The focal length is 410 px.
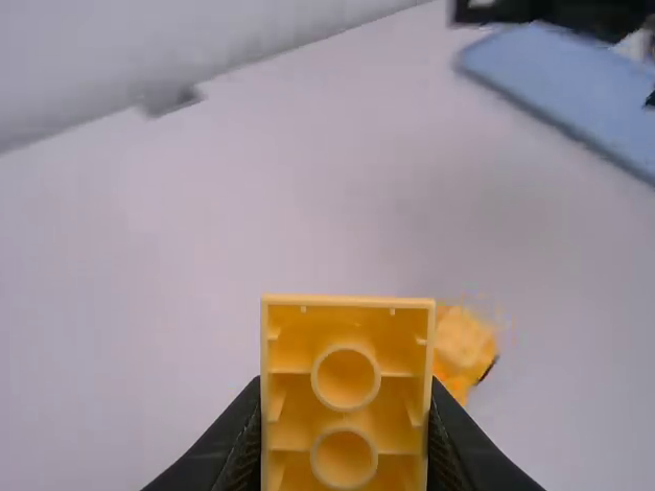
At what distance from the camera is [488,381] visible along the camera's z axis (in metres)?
0.298

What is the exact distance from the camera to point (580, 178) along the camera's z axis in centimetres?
45.9

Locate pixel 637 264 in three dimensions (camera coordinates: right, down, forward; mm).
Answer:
(305, 19, 390)

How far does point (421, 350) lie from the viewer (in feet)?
0.241

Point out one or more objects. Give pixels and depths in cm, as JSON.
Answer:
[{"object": "yellow block", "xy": [346, 416], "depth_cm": 7.4}]

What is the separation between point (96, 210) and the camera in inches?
13.62

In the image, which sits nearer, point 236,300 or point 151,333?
point 151,333

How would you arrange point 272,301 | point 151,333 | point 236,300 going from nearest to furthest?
1. point 272,301
2. point 151,333
3. point 236,300

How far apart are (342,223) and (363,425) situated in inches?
11.89

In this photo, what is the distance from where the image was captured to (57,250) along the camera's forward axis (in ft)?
1.046

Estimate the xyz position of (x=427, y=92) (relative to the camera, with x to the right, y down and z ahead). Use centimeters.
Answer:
(12.9, -19.7, 52.4)

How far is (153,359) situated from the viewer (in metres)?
0.277

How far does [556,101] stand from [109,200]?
558mm

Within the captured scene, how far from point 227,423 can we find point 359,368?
2.5 cm

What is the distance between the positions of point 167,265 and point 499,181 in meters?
0.343

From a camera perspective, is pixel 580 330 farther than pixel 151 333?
Yes

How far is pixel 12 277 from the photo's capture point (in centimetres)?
30.0

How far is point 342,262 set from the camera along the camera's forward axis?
34.5 centimetres
